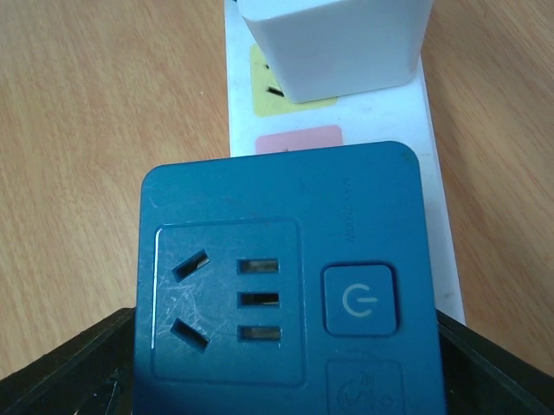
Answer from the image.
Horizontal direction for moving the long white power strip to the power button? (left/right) Right.
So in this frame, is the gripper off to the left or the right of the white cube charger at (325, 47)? Left.
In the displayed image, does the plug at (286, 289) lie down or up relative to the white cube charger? Down.
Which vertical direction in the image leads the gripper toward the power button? Up.
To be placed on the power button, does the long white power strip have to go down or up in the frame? Down.
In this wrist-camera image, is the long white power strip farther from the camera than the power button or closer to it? Farther.
